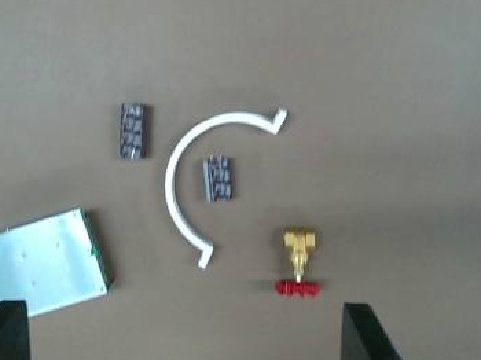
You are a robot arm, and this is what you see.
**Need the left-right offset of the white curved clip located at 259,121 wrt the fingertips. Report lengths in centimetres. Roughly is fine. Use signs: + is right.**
5

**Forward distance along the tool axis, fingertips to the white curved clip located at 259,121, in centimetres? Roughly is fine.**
43

